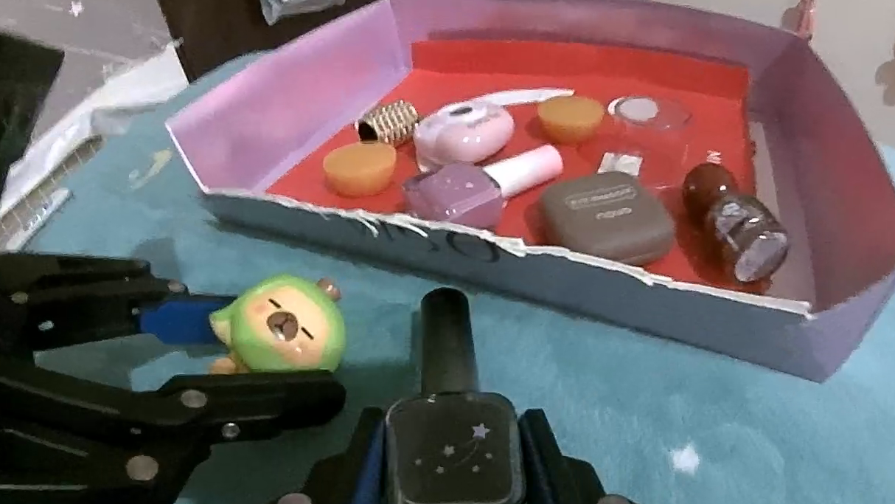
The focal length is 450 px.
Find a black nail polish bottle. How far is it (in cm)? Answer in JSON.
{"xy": [453, 460], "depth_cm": 10.1}
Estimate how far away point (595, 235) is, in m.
0.16
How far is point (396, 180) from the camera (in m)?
0.23
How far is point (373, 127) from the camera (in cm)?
23.4
